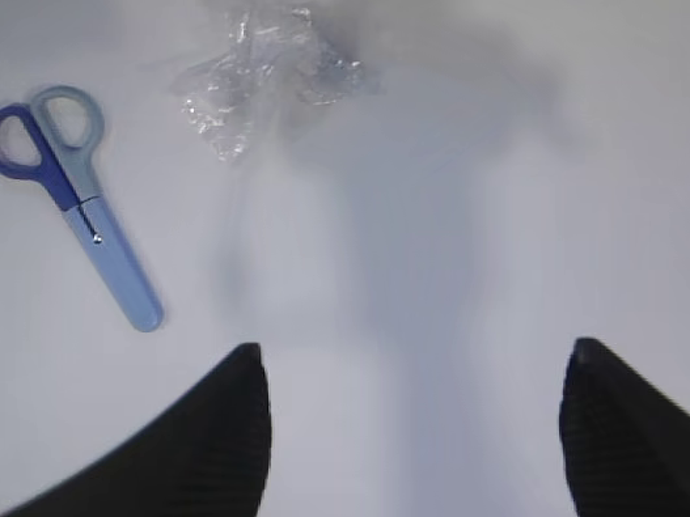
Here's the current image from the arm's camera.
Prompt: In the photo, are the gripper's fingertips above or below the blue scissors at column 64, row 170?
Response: Below

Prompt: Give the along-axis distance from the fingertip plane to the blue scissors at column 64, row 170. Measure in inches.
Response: ~7.6 in

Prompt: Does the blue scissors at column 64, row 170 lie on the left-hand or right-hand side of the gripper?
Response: Left

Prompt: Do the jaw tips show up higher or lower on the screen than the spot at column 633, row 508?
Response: Higher

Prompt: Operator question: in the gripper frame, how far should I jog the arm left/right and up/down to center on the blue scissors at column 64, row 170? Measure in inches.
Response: Left by 6.4 in and down by 1.2 in

